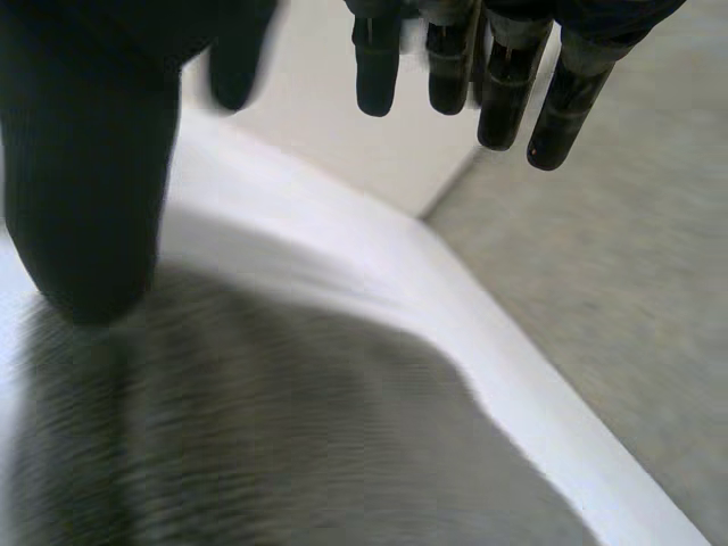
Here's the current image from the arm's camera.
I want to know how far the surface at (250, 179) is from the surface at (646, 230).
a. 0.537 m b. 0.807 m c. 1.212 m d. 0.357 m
a
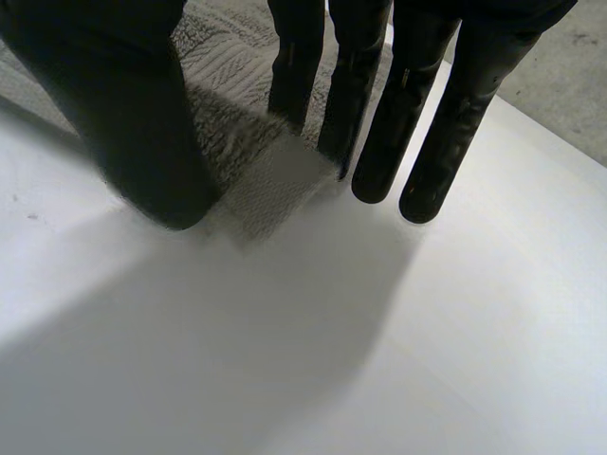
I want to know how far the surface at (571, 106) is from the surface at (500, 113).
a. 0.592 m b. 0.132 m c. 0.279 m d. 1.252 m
b
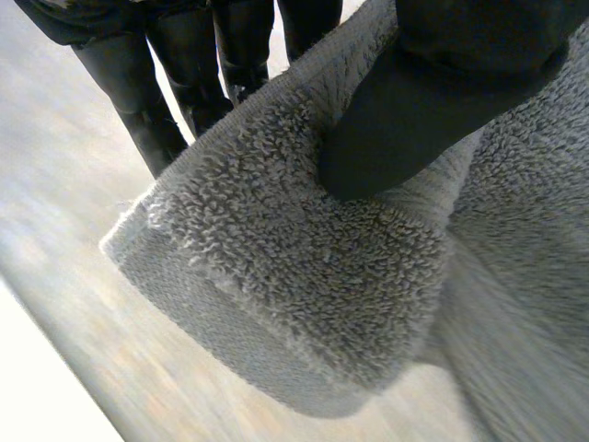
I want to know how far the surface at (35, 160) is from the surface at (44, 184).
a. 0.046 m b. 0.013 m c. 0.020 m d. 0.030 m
a
